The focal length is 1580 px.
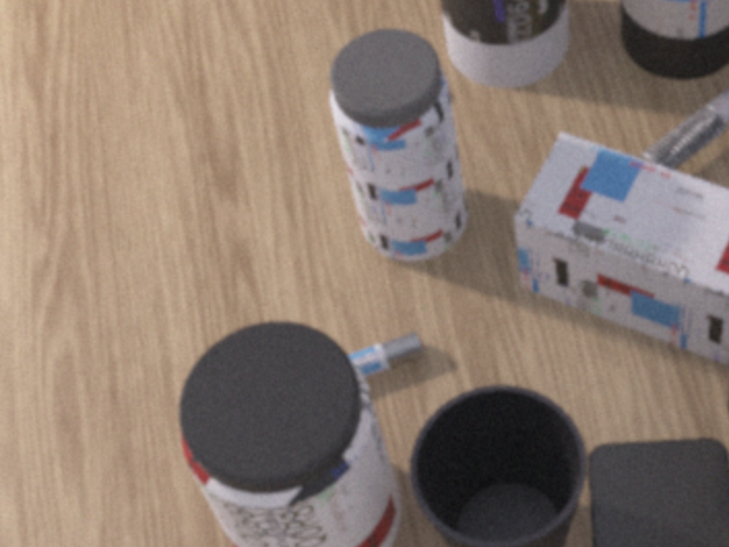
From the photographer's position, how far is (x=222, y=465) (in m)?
0.696

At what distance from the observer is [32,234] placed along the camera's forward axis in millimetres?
945

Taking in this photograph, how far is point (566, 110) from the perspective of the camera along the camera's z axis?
94.0 cm

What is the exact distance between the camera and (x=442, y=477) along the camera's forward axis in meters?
0.778

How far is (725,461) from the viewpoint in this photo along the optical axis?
799 mm

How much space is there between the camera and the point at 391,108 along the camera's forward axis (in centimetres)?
78.0

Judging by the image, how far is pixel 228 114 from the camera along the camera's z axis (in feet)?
3.192

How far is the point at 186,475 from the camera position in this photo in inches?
33.39
